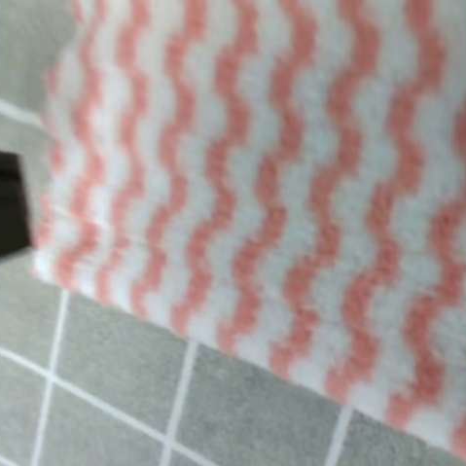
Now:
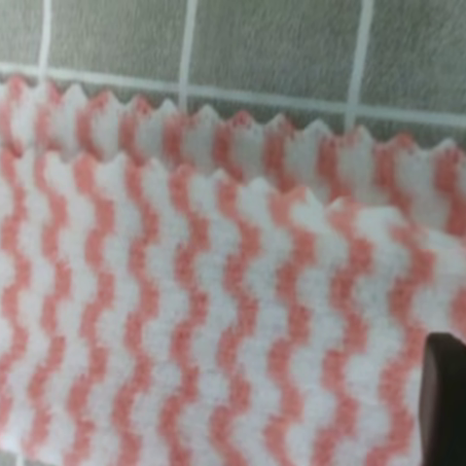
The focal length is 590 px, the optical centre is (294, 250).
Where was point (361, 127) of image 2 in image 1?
out of view
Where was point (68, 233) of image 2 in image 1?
[303, 81]
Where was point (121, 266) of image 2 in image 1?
[368, 127]
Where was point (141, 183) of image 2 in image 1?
[419, 18]
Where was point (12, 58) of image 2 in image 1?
out of view
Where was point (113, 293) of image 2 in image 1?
[351, 161]
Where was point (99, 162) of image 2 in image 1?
out of view
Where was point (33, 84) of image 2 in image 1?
out of view
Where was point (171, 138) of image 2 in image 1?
out of view
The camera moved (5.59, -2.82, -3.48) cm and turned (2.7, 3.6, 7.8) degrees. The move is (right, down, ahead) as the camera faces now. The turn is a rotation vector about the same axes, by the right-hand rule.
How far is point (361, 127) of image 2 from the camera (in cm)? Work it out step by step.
Same point in image 1: out of view, so can't triangulate
Estimated depth ≈ 14.7 cm
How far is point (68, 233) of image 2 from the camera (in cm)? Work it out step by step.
Same point in image 1: (303, 81)
Lens distortion: small
With the camera's turn undone = (303, 81) rotated by (-2.7, -3.6, -7.8) degrees = (245, 113)
Disparity in x = 245 − 68 = 177 px
Pixels from centre = 245 − 294 = -49 px
Depth = (focal length × move right − pixels from centre × move ahead) ÷ disparity = (590 × 5.59 − (-49) × (-3.48)) ÷ 177 = (3298.1 − 170.52) ÷ 177 = 3127.58 ÷ 177 = 17.7 cm
